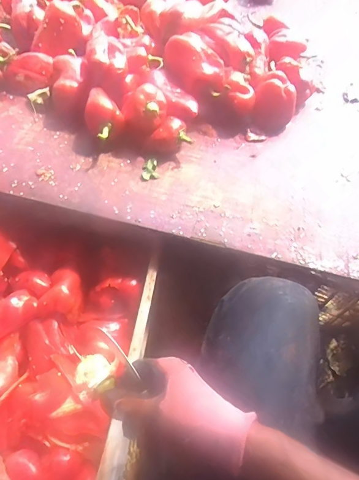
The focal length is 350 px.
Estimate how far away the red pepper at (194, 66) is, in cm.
67.7
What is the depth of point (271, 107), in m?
0.658
